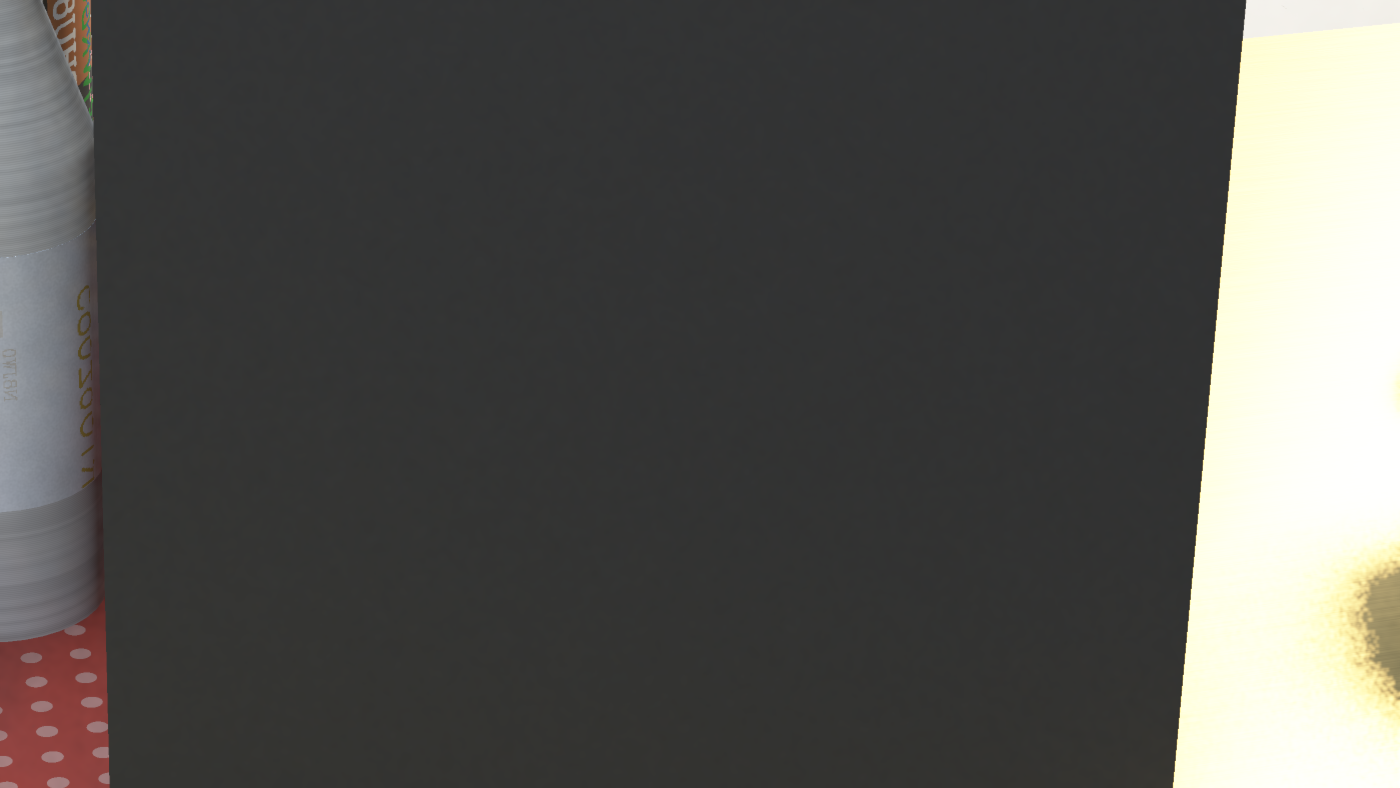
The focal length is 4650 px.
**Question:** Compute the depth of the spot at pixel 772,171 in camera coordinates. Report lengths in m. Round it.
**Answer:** 1.11 m

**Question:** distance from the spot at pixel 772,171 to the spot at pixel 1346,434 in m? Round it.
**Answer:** 0.36 m

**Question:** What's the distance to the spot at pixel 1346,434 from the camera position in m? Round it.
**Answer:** 1.42 m

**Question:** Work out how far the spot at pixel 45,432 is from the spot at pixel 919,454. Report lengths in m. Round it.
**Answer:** 0.25 m

